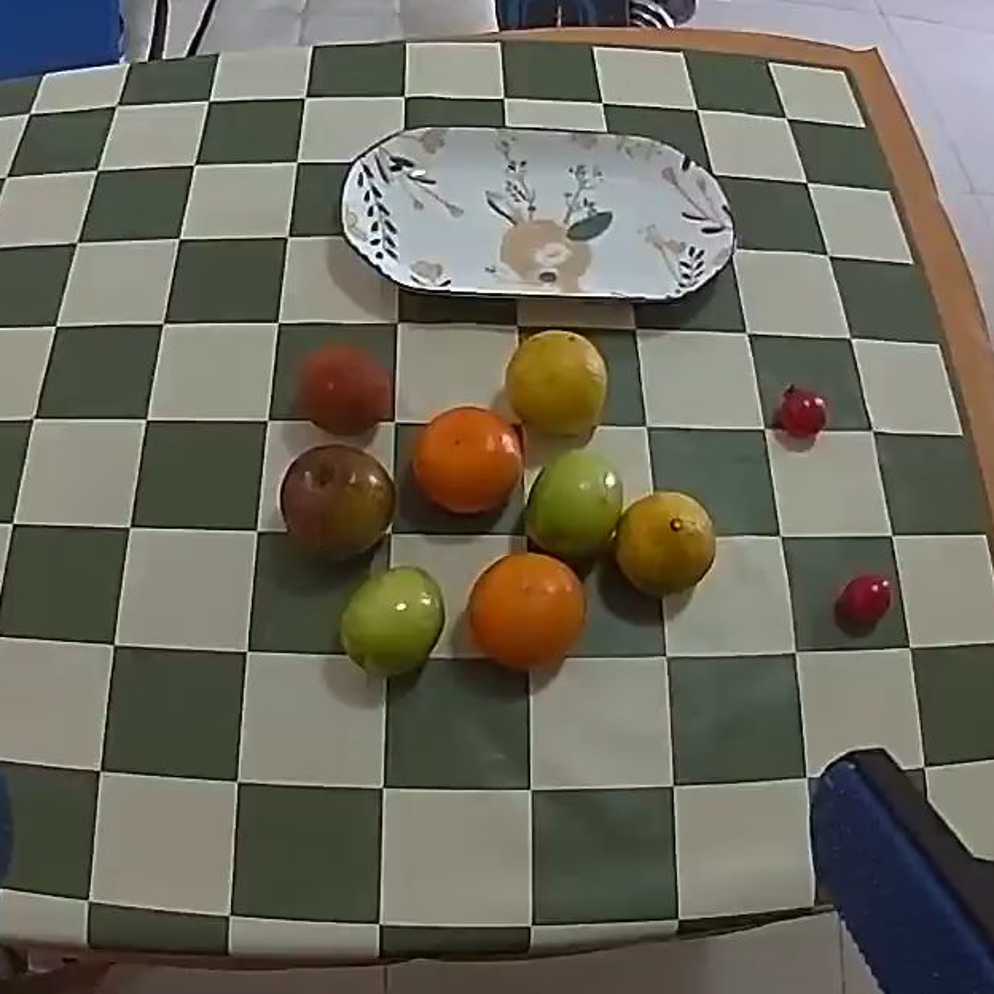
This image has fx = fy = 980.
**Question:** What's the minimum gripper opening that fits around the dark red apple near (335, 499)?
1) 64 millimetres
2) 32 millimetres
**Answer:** 1

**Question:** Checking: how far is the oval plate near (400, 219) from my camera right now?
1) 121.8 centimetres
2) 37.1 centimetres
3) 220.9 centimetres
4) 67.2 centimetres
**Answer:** 4

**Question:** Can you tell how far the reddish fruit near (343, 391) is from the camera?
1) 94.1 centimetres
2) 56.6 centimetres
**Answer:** 2

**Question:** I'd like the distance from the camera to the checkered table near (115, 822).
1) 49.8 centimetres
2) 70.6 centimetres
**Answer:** 1

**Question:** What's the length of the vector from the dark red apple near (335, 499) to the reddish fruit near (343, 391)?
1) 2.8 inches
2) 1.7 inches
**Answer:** 1

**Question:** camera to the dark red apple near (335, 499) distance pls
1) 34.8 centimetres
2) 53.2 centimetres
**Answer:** 2

